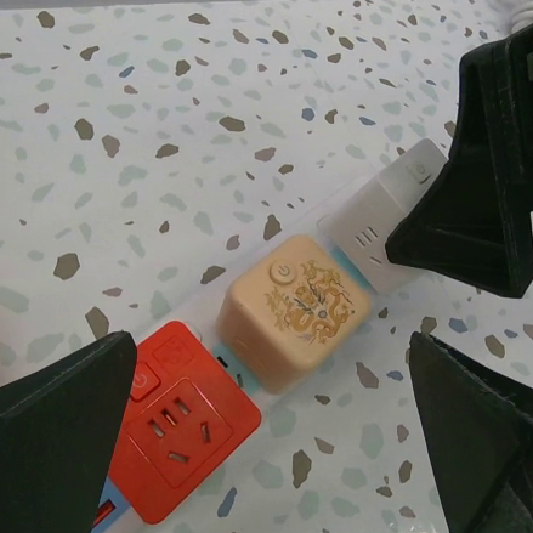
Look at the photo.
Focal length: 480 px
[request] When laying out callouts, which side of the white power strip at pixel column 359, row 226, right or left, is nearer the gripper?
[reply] left
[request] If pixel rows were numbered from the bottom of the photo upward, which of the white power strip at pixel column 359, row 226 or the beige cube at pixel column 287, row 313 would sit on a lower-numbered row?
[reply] the beige cube
